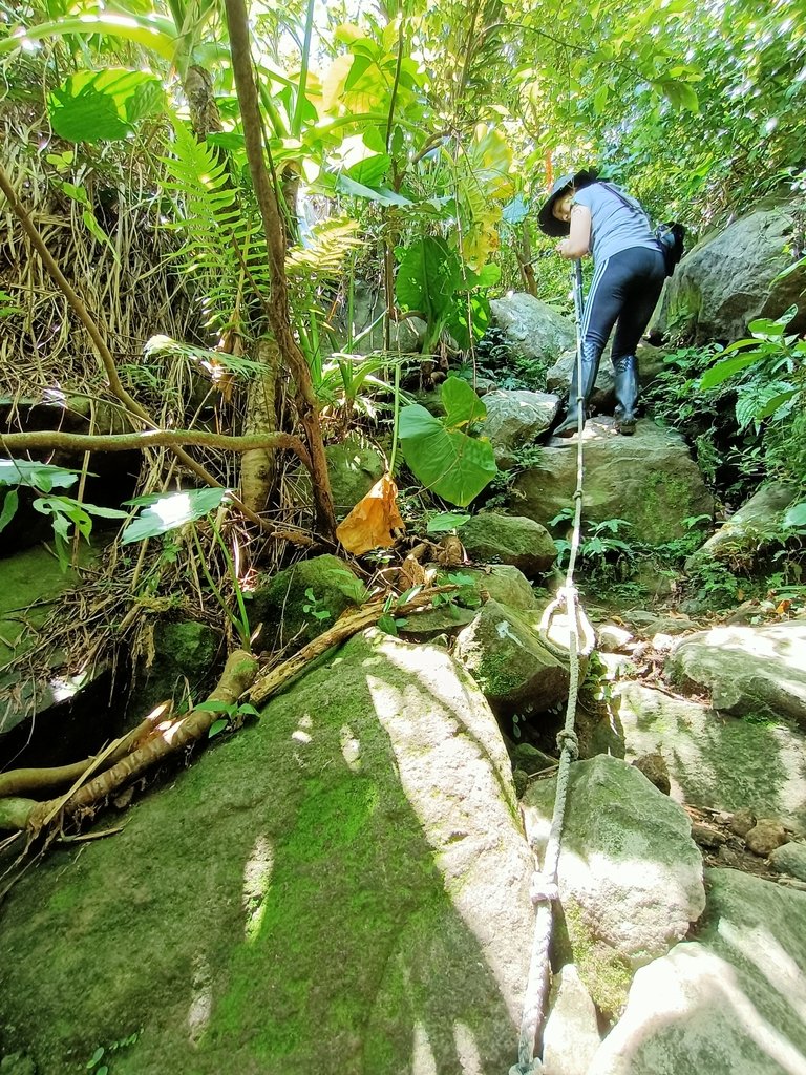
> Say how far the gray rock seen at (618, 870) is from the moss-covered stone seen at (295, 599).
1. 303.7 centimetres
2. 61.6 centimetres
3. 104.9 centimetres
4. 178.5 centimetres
3. 104.9 centimetres
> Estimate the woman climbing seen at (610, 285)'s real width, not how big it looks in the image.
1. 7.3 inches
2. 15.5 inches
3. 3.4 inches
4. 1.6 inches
2. 15.5 inches
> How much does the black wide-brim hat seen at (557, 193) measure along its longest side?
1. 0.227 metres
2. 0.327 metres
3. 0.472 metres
3. 0.472 metres
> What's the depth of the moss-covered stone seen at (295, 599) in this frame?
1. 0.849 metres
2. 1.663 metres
2. 1.663 metres
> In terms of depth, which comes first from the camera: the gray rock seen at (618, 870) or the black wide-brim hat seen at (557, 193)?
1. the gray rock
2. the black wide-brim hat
1. the gray rock
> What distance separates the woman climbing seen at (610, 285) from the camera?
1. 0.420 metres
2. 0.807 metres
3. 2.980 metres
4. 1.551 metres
3. 2.980 metres
